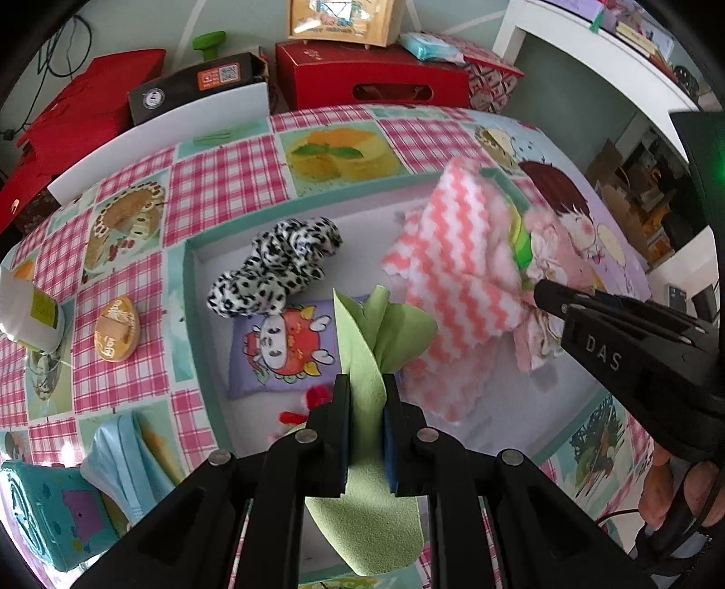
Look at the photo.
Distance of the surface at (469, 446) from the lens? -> 157 mm
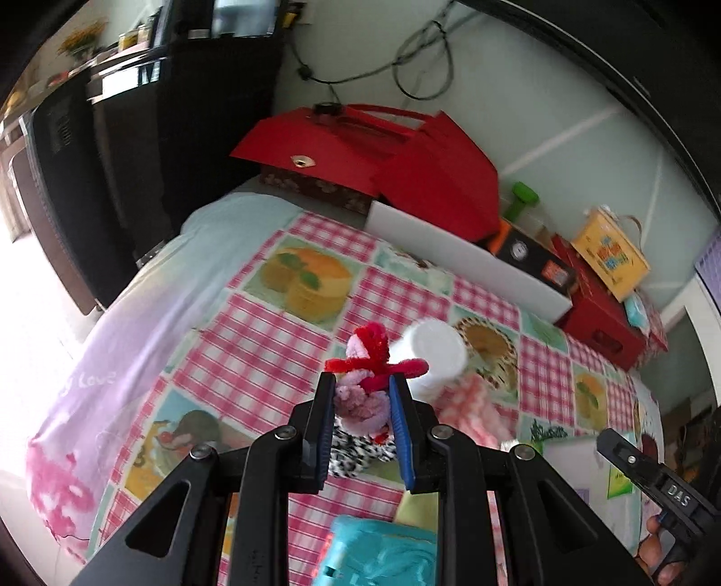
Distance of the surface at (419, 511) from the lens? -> 177 mm
